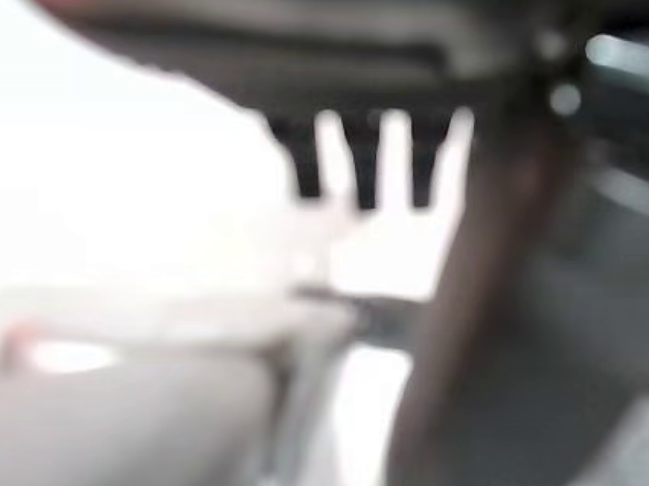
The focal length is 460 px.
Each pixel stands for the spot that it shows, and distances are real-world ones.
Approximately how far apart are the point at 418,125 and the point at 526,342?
89 millimetres

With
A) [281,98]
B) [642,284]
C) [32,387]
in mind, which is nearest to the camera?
[642,284]

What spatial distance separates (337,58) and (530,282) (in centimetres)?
3.6

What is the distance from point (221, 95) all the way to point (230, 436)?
0.110m

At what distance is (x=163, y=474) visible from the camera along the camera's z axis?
0.121m

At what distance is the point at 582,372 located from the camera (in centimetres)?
5.5

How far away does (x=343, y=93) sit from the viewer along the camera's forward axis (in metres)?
0.064

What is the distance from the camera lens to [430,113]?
6.6 centimetres

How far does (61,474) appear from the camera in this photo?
0.314ft

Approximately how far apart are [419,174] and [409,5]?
122 millimetres

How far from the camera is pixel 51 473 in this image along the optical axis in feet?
0.310

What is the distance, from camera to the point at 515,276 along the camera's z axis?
0.182 ft

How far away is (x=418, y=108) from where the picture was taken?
65 mm

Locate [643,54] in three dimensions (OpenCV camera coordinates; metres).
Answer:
(0.035, -0.021, 0.046)

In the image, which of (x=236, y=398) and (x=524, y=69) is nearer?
(x=524, y=69)

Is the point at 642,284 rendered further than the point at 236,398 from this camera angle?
No

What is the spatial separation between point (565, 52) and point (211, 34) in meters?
0.039

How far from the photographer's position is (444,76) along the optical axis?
0.181 feet

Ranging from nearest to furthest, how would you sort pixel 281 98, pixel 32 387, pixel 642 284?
1. pixel 642 284
2. pixel 281 98
3. pixel 32 387

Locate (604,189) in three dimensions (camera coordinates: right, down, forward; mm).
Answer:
(30, -6, 46)

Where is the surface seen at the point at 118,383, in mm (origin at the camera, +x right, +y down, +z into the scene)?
(-58, 40, 142)

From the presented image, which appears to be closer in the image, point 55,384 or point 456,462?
point 456,462
